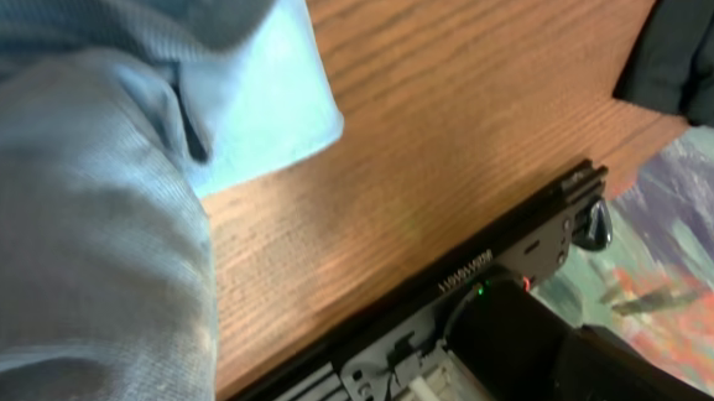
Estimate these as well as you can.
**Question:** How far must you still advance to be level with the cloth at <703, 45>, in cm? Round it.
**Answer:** 26 centimeters

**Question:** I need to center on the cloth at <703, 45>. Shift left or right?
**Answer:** right

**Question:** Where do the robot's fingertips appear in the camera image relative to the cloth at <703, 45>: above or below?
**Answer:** below

